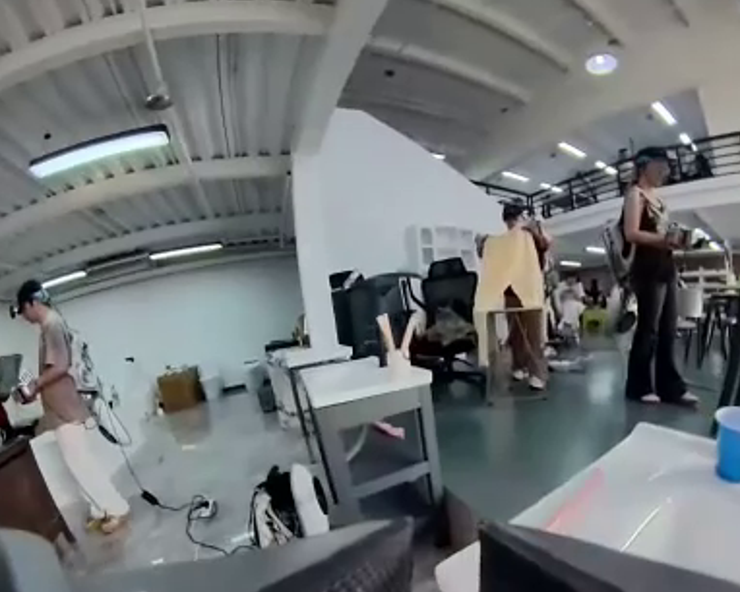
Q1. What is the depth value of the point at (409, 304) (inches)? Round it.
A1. 102 in

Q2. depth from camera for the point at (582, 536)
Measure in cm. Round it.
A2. 15 cm

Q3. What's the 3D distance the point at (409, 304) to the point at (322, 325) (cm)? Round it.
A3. 86 cm

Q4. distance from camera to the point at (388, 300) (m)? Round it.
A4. 2.55 m

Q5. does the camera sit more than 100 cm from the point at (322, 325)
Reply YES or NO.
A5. YES

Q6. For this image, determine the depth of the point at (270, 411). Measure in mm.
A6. 3609 mm

